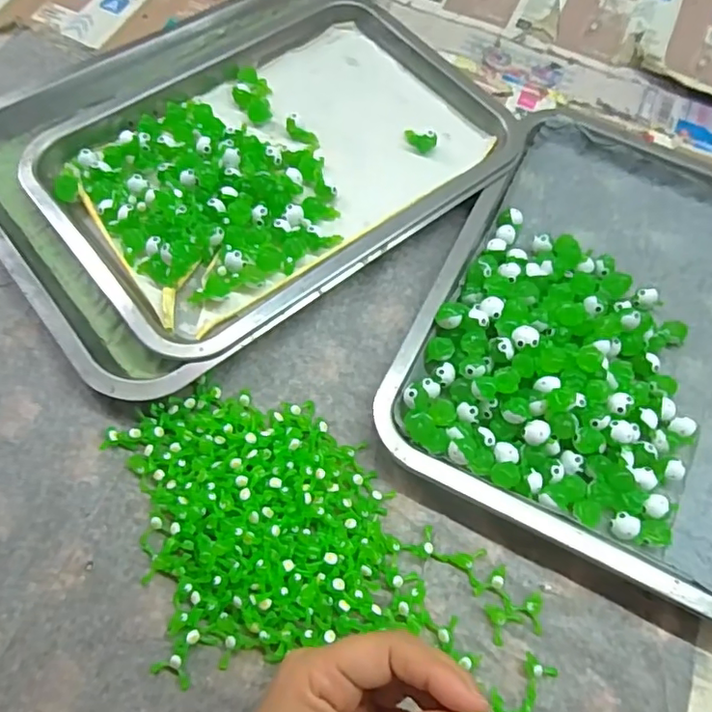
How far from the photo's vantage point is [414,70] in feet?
1.529

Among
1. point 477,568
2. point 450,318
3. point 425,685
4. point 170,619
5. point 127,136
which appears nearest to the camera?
point 425,685

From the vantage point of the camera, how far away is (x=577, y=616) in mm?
303

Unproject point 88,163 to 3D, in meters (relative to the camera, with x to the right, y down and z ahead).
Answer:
(-0.185, -0.132, 0.388)

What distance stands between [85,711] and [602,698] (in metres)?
0.259

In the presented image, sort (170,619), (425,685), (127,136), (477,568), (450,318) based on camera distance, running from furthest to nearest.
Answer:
(127,136)
(450,318)
(477,568)
(170,619)
(425,685)

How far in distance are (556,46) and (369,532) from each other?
444mm

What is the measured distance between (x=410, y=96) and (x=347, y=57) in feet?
0.212

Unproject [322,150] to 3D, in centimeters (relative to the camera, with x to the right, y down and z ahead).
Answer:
(-2.6, -14.9, 42.4)

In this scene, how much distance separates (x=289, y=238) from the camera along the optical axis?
375mm

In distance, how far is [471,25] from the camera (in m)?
0.511

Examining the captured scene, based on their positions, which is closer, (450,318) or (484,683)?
(484,683)

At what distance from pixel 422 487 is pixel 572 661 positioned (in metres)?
0.117

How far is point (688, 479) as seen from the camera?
341 mm

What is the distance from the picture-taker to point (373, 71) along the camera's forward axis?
464 millimetres

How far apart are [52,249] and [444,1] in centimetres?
39.9

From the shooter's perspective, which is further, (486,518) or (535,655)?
(486,518)

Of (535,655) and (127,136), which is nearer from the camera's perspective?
(535,655)

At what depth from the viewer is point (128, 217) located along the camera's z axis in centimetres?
37.1

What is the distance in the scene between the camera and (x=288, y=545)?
0.972ft

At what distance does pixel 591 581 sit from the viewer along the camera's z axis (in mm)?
312

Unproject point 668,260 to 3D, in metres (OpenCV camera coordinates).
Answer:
(0.218, -0.066, 0.414)

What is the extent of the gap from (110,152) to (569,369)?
0.335 m
